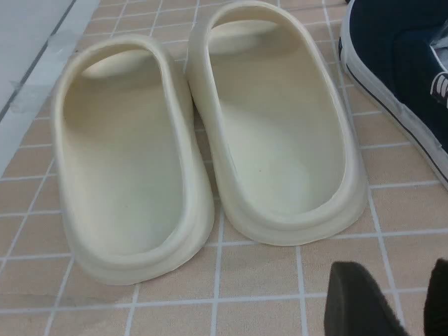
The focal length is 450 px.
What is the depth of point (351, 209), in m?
0.269
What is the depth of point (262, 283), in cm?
25.8
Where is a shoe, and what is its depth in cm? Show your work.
Pixel: (137, 201)
Endpoints: (58, 174), (197, 144)
Size in pixels = sqrt((197 - 58)^2 + (174 - 144)^2) = 142 px
Actual size ≈ 9.3 cm
Distance from the camera = focal length * actual size / size in pixels = 450 * 9.3 / 142 = 29.5 cm
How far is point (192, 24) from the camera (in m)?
0.510
